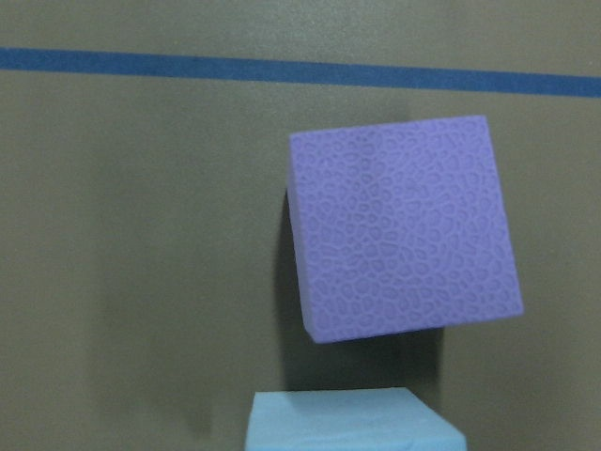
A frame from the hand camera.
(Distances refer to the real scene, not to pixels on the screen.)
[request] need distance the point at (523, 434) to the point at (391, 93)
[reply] 157 millimeters.
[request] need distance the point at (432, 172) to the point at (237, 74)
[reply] 106 millimeters.
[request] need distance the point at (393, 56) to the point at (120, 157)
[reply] 129 millimeters.
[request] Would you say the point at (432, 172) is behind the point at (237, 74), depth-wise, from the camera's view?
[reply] No.
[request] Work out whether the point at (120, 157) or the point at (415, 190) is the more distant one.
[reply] The point at (120, 157).
